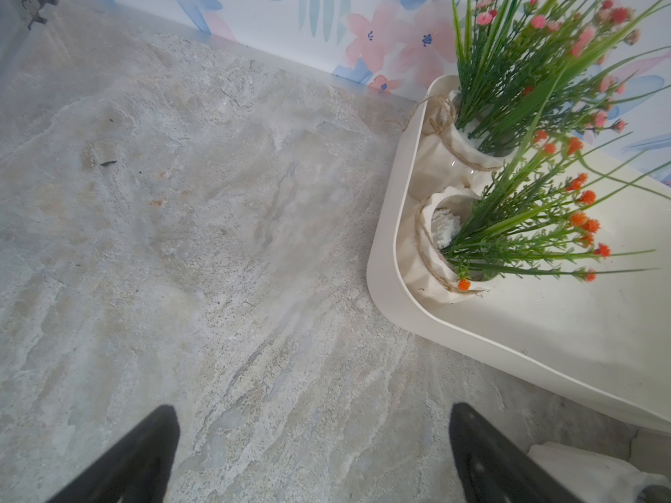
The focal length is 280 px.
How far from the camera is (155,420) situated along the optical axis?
0.078 meters

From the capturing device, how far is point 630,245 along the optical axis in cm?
43.1

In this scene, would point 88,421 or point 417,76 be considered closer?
point 88,421

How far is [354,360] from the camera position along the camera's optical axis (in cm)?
25.8

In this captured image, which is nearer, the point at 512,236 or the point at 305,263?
the point at 512,236

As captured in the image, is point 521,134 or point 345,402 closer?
point 345,402

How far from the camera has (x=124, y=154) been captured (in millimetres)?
249

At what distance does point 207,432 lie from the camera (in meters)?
0.205

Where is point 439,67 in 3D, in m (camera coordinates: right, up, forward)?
(0.133, 0.222, 0.378)

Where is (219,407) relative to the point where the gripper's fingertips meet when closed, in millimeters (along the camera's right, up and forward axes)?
(-84, -63, 118)

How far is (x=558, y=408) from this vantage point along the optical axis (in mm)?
311

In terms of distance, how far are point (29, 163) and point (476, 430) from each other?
1.160 ft

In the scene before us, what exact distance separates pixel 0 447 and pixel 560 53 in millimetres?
462

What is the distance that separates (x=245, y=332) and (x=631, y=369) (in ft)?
1.464

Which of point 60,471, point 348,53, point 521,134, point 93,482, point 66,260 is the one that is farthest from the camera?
point 348,53

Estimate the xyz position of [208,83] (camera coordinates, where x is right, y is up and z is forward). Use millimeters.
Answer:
(-140, 173, 301)

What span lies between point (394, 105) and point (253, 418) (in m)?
0.372

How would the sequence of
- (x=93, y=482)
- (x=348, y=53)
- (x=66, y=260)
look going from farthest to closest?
(x=348, y=53) → (x=66, y=260) → (x=93, y=482)

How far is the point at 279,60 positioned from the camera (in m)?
0.348

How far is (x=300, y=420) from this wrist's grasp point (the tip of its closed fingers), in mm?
157

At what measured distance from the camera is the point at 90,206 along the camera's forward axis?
0.744 feet

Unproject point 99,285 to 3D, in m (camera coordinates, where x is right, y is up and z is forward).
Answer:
(-0.190, -0.026, 0.211)

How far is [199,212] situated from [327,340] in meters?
0.163

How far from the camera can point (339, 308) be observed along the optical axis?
26.9cm

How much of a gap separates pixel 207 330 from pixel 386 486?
0.191m

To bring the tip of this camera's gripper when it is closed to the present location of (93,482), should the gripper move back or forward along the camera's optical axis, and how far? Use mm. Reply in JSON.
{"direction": "back", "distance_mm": 37}

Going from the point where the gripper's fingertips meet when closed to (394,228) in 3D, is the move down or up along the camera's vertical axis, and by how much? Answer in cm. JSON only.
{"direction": "up", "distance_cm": 6.8}
